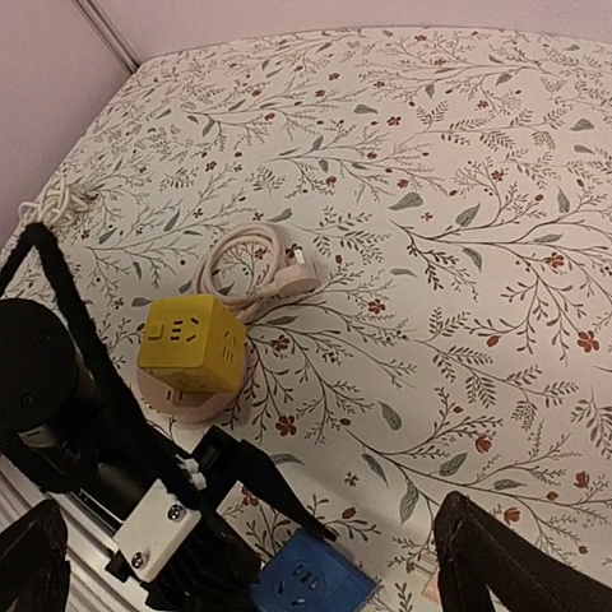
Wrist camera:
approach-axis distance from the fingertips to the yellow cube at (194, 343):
0.20 m.
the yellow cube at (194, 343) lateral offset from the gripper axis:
Left: 0.04 m.
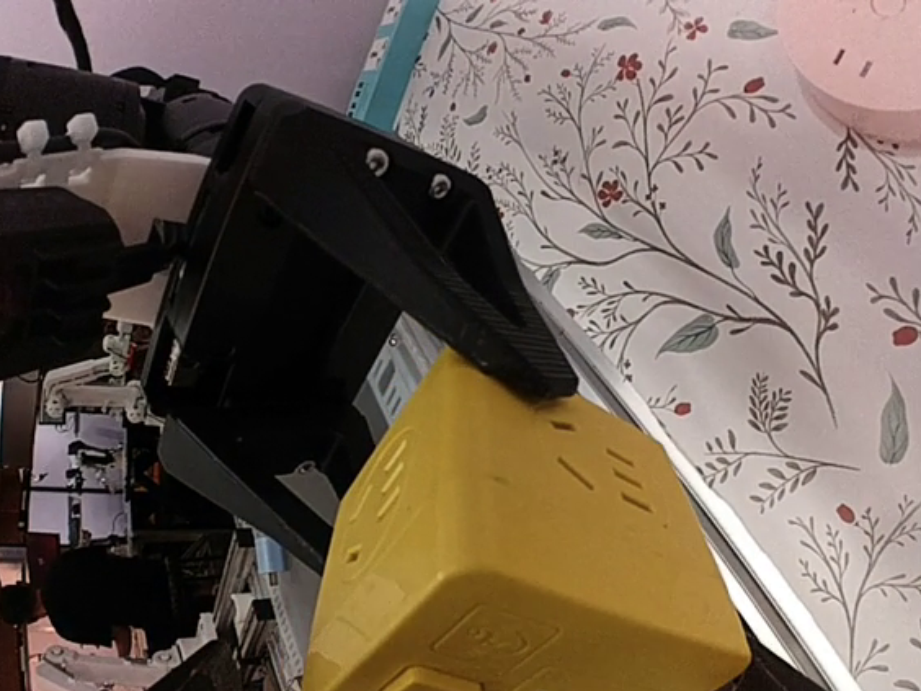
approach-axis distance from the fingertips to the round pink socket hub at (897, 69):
0.11 m.
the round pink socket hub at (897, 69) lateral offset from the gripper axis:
Right: 0.15 m.
